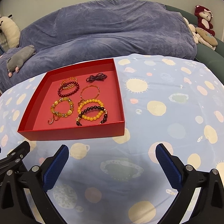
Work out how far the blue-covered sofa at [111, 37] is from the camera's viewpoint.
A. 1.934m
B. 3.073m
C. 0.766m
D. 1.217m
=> C
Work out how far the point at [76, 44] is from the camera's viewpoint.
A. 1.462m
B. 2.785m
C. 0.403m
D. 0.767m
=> D
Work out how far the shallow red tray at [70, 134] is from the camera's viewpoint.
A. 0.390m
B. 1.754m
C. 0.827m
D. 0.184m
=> D
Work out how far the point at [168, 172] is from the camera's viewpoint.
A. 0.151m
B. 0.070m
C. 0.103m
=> B
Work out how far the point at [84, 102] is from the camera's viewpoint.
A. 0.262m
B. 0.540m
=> A
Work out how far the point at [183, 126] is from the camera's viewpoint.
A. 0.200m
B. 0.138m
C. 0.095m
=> A
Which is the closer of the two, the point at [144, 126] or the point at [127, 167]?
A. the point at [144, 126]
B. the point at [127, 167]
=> B
